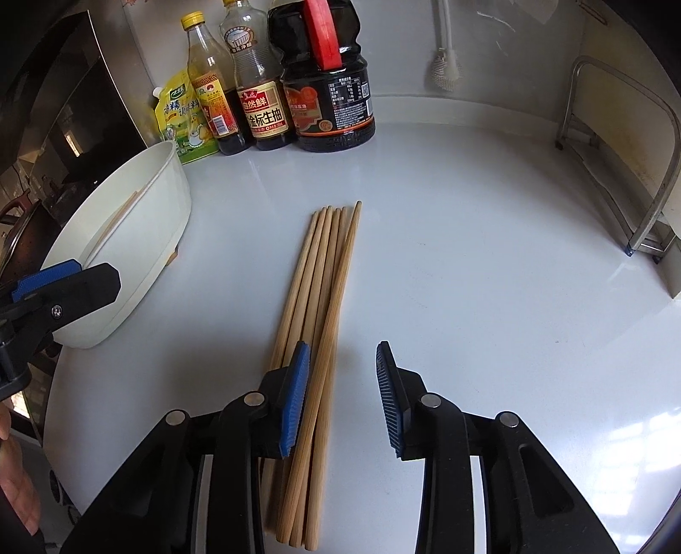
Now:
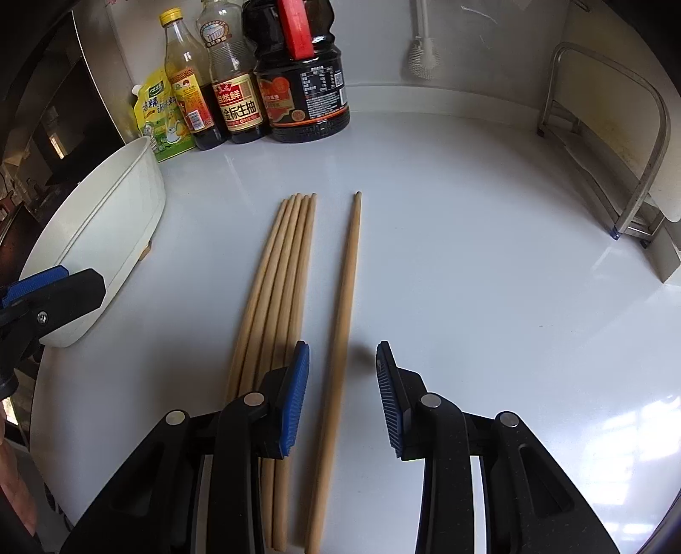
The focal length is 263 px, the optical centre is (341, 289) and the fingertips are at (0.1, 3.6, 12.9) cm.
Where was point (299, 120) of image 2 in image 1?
[326, 130]
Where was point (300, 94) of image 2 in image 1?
[328, 105]
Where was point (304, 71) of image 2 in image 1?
[332, 82]
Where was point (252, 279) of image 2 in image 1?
[286, 291]
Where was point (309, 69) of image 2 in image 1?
[337, 80]
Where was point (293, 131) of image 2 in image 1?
[320, 141]
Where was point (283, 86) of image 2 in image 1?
[311, 95]
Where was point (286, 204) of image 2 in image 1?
[318, 216]
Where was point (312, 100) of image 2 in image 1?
[340, 111]
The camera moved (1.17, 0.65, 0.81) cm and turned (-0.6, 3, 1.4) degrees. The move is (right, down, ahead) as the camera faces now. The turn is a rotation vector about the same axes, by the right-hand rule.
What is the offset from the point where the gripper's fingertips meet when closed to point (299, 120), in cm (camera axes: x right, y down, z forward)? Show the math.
Same point in image 1: (326, 130)
Lens distortion: too large to triangulate
Depth by eye ≈ 24.2 cm
Right of the camera ≈ -4.7 cm
Down from the camera ≈ -18.6 cm
From the fingertips = (right, down, depth) − fingertips = (-4.7, -18.6, 24.2) − (0.1, 3.6, 12.9) = (-4.8, -22.2, 11.3) cm
Would closing now pinch that exact spot? no
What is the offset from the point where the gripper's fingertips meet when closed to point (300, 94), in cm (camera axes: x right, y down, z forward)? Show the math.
Same point in image 1: (328, 105)
Lens distortion: too large to triangulate
Depth by eye ≈ 21.5 cm
Right of the camera ≈ -4.3 cm
Down from the camera ≈ -20.4 cm
From the fingertips = (right, down, depth) − fingertips = (-4.3, -20.4, 21.5) − (0.1, 3.6, 12.9) = (-4.4, -24.0, 8.6) cm
Would closing now pinch that exact spot? no
